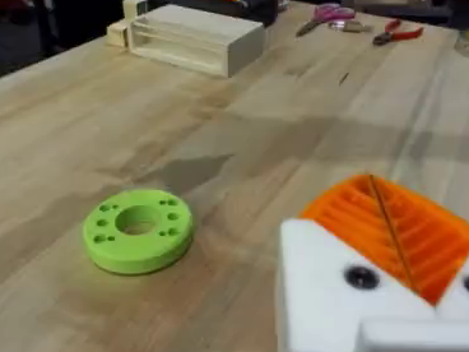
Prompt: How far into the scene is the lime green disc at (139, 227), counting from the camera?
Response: I'd say 40.4 cm.

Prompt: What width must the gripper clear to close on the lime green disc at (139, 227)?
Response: 8.7 cm

